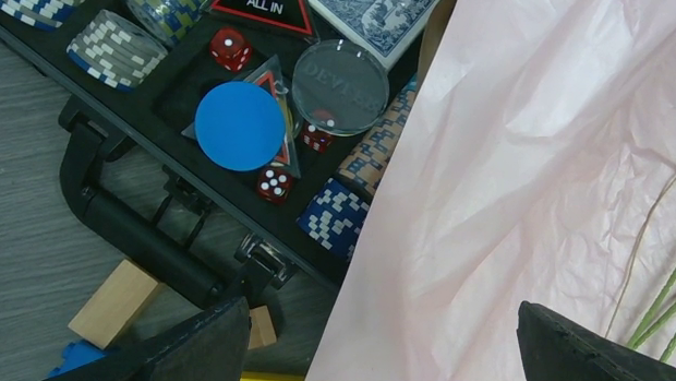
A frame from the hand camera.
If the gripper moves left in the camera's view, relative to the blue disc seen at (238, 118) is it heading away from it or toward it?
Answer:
toward it
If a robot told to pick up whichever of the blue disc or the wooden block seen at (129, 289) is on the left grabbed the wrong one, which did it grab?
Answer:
the blue disc
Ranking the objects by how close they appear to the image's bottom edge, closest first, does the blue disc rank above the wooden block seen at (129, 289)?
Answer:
no
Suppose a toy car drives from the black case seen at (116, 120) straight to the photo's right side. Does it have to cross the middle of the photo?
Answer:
yes
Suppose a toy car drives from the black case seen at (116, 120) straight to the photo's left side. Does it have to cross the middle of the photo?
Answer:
no
